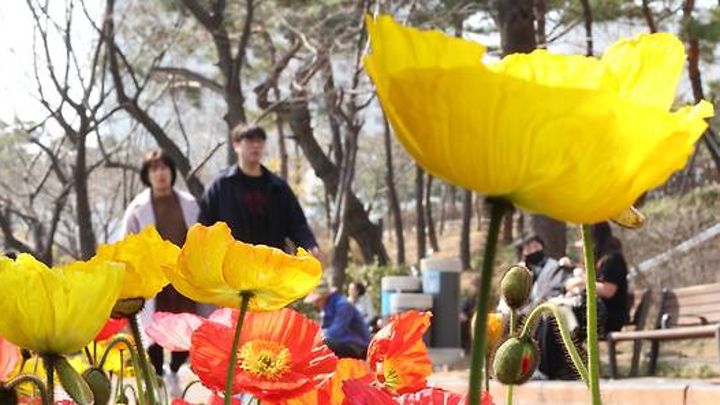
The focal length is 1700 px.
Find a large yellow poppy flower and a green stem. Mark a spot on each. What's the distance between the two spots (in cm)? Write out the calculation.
Large yellow poppy flower: pixel (537, 118), depth ≈ 46.2 cm
Green stem: pixel (477, 385), depth ≈ 46.3 cm
Difference in the image plane ≈ 7.4 cm
Depth difference = 46.3 - 46.2 = 0.1 cm
Total distance = √(difference in the image plane² + depth difference²) = √(7.4² + 0.1²) = 7.4 cm
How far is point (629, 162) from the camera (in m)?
0.467
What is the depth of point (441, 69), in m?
0.452
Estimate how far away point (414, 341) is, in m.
0.886
